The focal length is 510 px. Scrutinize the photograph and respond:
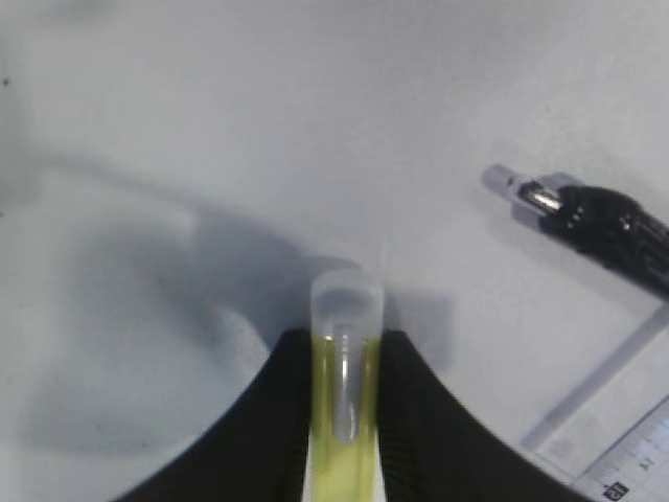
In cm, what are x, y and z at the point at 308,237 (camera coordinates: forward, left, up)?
(11.2, 0.6, -0.1)

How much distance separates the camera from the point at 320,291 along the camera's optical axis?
11.4 cm

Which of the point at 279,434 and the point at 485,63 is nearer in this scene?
the point at 279,434

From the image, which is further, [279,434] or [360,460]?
[360,460]

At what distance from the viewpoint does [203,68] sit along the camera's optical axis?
99mm

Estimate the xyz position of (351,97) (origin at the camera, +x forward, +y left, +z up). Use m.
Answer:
(0.102, -0.003, 0.027)

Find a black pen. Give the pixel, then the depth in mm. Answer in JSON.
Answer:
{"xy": [606, 230], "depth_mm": 103}

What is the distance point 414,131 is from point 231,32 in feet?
0.132

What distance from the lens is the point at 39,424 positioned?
0.124m

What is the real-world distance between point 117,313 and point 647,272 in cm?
11.4

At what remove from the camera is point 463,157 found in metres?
0.108

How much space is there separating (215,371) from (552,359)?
0.265ft

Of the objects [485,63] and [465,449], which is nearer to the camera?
[465,449]

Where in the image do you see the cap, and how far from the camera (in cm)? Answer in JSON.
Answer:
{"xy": [347, 314], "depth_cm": 11.2}

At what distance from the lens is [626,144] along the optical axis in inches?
4.29

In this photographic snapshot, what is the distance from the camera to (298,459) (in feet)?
0.310

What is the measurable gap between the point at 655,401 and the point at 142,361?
0.415ft

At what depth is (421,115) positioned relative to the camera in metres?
0.104

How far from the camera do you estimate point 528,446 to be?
13.4 cm
